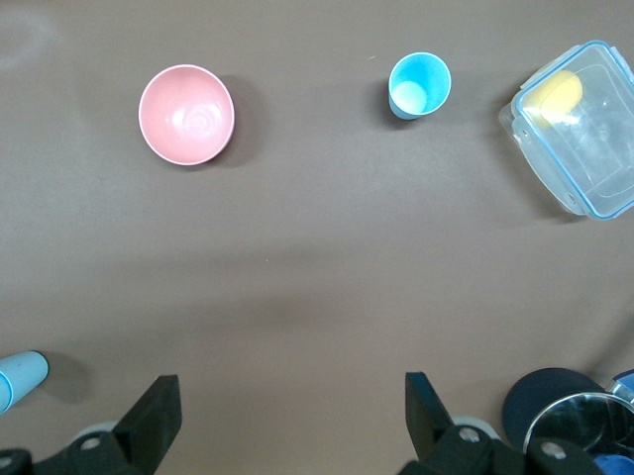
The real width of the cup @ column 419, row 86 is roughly 8.4 cm.
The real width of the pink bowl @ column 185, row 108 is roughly 13.3 cm.
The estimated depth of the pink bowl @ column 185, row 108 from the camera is 56.1 cm.
